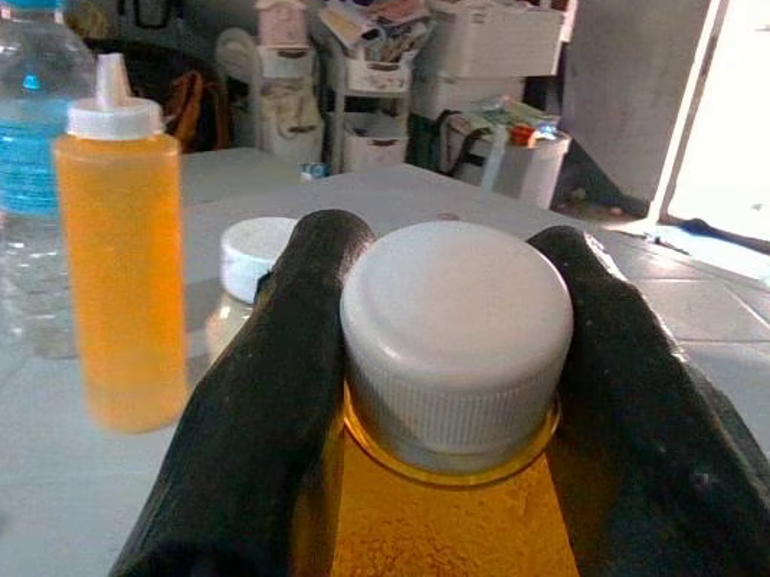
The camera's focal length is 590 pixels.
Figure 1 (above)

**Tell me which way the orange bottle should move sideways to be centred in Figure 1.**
Right

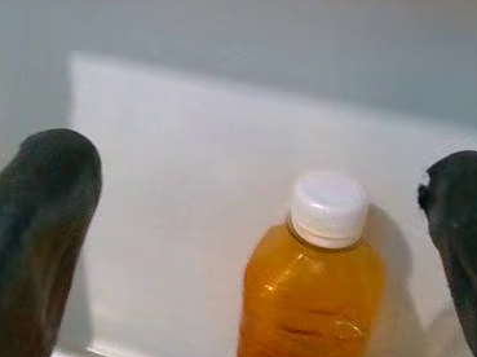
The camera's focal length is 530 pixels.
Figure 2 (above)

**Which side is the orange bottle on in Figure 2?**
Right

